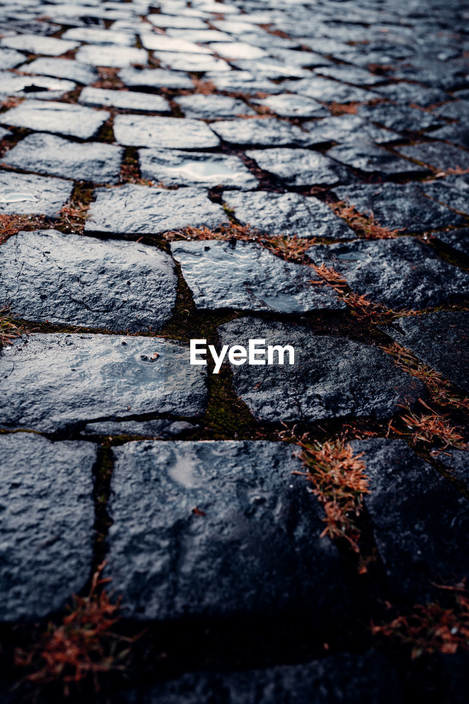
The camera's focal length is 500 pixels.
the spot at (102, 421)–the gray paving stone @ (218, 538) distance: 13 cm
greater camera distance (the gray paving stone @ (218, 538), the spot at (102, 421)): the spot at (102, 421)
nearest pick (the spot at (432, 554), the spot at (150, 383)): the spot at (432, 554)
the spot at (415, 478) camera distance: 38 cm
